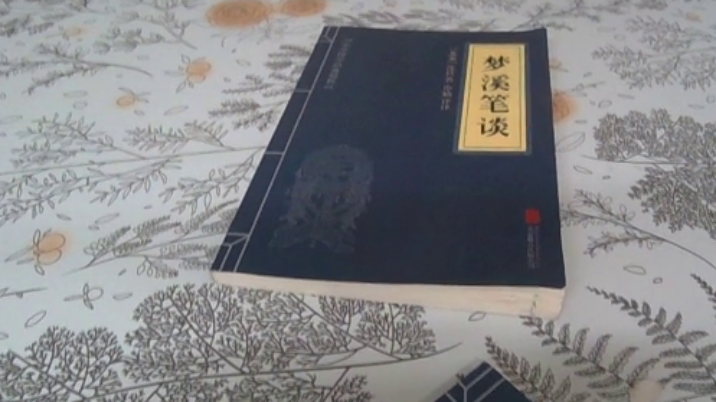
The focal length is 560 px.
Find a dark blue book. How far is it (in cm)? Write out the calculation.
Pixel: (417, 167)
Edges: (268, 145), (556, 174)
Span in the image = √((556 - 268)² + (174 - 145)²) = 289 px
Real span ≈ 13.0 cm
Distance from the camera = focal length × real span / span in the image = 560 × 13.0 / 289 = 25.2 cm
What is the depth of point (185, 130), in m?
0.28
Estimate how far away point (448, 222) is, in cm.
22.4
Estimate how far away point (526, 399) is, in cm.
17.5
